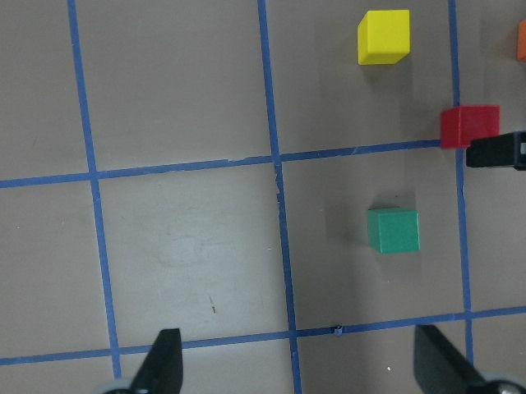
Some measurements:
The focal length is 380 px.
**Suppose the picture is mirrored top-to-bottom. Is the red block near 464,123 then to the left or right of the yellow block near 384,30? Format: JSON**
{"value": "right"}

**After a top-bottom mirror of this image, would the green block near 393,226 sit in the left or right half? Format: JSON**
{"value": "right"}

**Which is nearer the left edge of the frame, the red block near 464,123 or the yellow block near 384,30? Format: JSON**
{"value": "the yellow block"}

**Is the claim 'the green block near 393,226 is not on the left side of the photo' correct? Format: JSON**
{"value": "yes"}

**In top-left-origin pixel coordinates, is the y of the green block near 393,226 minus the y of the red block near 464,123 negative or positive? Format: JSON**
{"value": "positive"}

